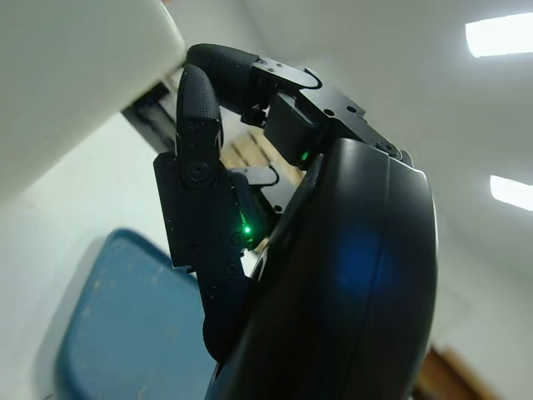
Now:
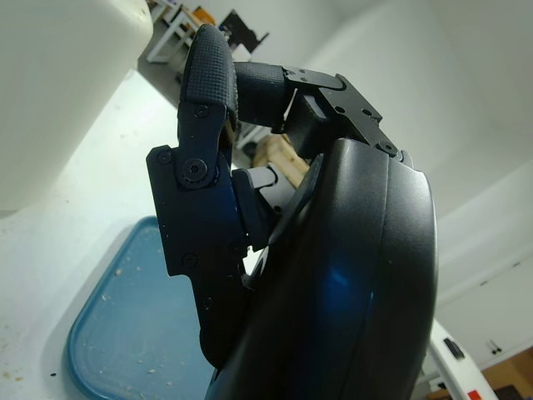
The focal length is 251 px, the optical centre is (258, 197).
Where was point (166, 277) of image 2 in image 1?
[142, 292]
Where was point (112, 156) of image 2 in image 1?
[73, 164]
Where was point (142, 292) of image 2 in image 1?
[122, 308]
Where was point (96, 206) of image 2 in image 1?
[63, 215]
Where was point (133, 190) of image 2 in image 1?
[98, 202]
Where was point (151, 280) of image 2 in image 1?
[128, 295]
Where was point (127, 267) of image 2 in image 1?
[104, 280]
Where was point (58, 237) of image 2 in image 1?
[29, 246]
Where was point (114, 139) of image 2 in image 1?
[73, 147]
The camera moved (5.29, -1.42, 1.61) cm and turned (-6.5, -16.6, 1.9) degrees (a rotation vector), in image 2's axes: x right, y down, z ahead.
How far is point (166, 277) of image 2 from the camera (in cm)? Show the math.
Same point in image 1: (142, 292)
Lens distortion: small
Without the rotation = (142, 292) rotated by (6.5, 16.6, -1.9) degrees = (227, 257)
Disparity in x = 227 − 166 = 61 px
Pixels from centre = 227 − 258 = -31 px
Depth = (focal length × move right − pixels from centre × move ahead) ÷ disparity = (251 × 5.29 − (-31) × 1.61) ÷ 61 = (1327.79 − (-49.91)) ÷ 61 = 1377.7 ÷ 61 = 22.6 cm
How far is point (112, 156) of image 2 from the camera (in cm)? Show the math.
Same point in image 1: (73, 164)
Lens distortion: small
Without the rotation = (73, 164) rotated by (6.5, 16.6, -1.9) degrees = (164, 146)
Disparity in x = 164 − 112 = 52 px
Pixels from centre = 164 − 258 = -94 px
Depth = (focal length × move right − pixels from centre × move ahead) ÷ disparity = (251 × 5.29 − (-94) × 1.61) ÷ 52 = (1327.79 − (-151.34)) ÷ 52 = 1479.13 ÷ 52 = 28.4 cm
